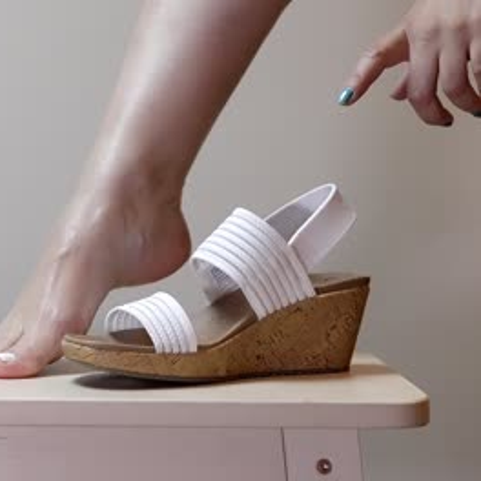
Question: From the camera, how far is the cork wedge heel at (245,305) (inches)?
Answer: 56.2 in.

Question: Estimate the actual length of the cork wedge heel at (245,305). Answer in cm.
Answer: 23.5 cm.

